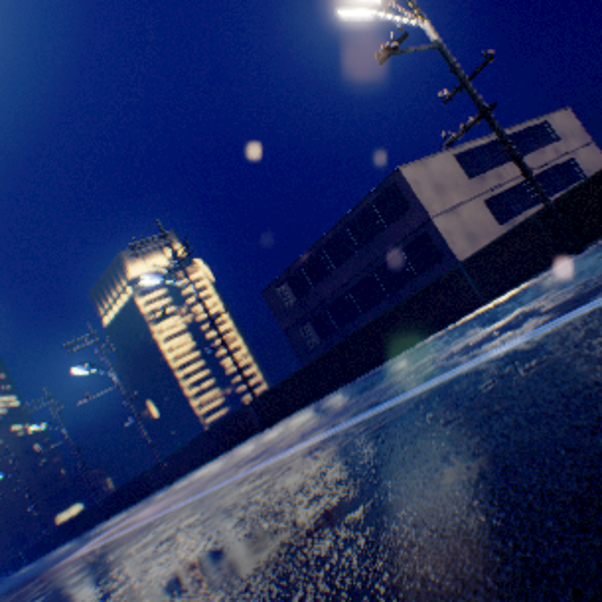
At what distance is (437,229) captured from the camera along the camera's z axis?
30.1 m

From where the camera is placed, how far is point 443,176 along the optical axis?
31781mm

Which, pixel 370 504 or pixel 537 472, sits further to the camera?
pixel 370 504

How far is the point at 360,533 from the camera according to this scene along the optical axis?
12.9 feet

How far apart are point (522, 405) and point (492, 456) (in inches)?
30.5

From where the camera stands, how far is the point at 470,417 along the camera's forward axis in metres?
4.94

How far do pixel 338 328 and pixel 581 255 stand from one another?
2727 centimetres

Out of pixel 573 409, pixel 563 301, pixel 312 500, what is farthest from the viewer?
pixel 563 301

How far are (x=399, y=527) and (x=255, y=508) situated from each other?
4412mm

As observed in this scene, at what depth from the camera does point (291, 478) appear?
8.18 meters

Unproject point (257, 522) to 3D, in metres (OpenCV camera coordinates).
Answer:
(-0.36, 2.08, 6.69)

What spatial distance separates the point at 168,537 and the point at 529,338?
21.7ft

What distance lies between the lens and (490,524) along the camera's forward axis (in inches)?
109

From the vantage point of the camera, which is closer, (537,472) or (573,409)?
(537,472)

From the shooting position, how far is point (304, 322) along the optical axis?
41.2m

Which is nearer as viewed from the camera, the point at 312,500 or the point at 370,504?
the point at 370,504

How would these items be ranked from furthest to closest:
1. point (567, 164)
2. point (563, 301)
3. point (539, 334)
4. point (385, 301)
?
point (567, 164) → point (385, 301) → point (563, 301) → point (539, 334)

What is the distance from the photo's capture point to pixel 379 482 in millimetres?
4849

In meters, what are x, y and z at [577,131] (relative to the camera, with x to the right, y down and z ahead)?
(19.40, -11.86, 40.80)

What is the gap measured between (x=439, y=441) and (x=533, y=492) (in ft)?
6.98

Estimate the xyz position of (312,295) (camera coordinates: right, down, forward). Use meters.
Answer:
(0.95, -0.60, 39.39)

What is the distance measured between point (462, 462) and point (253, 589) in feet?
5.04

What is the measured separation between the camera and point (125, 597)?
755 cm
